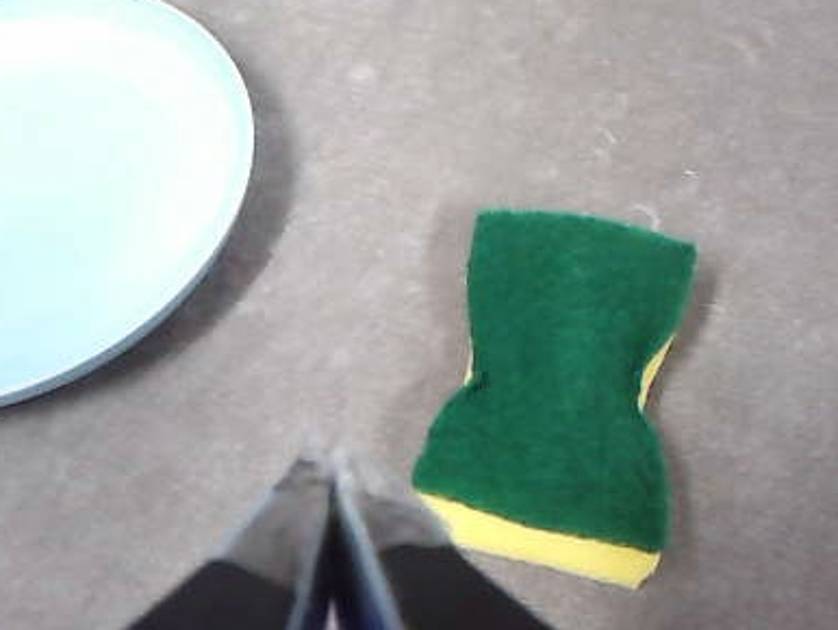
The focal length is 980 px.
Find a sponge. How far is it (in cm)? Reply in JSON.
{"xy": [541, 468], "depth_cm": 26.0}
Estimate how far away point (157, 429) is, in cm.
31.6
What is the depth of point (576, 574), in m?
0.277
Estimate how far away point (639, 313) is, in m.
0.286
